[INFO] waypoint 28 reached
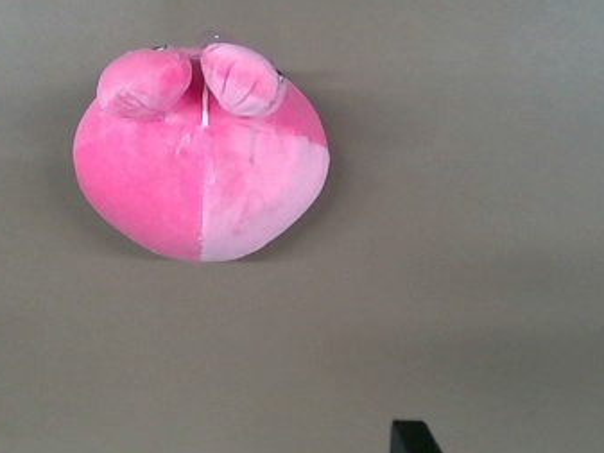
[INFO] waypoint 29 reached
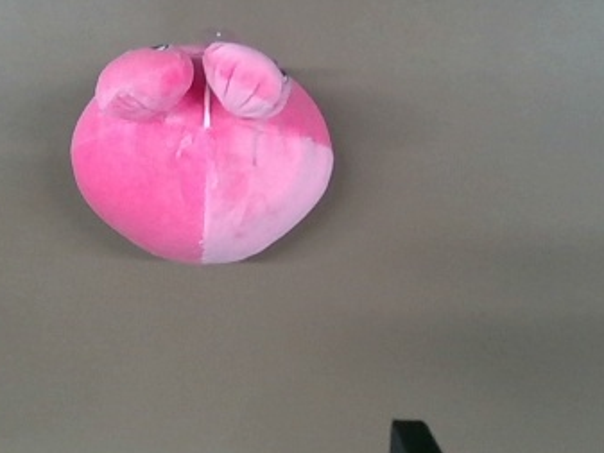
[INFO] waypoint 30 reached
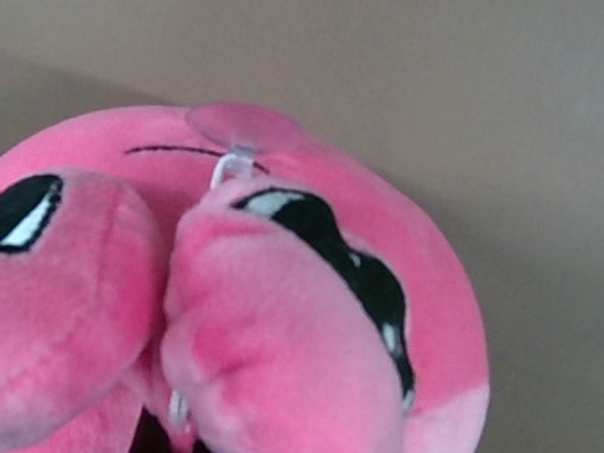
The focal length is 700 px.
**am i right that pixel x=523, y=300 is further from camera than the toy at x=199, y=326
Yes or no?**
yes

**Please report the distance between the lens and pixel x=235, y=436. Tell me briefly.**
It's 10.8 cm away.

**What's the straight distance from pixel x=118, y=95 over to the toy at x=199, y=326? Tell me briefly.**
Close to 18.5 cm.

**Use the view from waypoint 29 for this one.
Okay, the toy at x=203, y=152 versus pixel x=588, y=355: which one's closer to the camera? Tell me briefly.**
That's the toy at x=203, y=152.

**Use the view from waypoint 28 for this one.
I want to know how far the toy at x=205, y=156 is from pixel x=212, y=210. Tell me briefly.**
Straight line: 3.8 cm.

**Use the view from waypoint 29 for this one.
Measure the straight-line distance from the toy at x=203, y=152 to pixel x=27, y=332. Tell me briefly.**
roughly 27.7 cm

